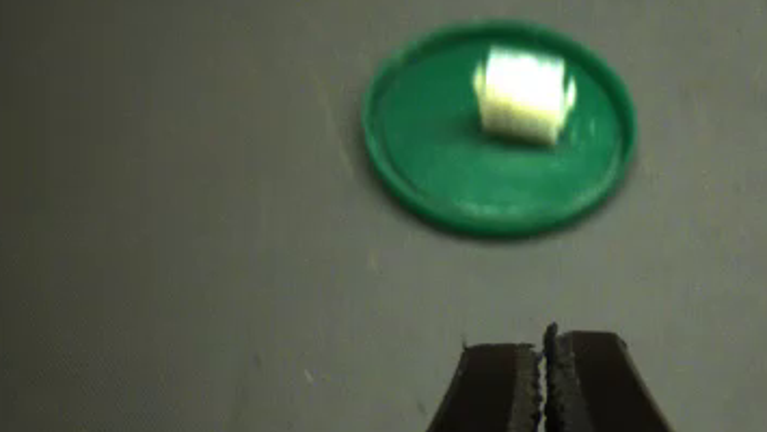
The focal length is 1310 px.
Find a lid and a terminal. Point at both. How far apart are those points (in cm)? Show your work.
Lid: at (463, 173), depth ≈ 40.0 cm
Terminal: at (519, 93), depth ≈ 39.8 cm
Gap across the image ≈ 3.0 cm
Depth gap = 40.0 - 39.8 = 0.2 cm
Total distance = √(gap across the image² + depth gap²) = √(3.0² + 0.2²) = 3.0 cm
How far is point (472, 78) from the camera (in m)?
0.43
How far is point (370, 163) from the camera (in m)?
0.41
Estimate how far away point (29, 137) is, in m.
0.40
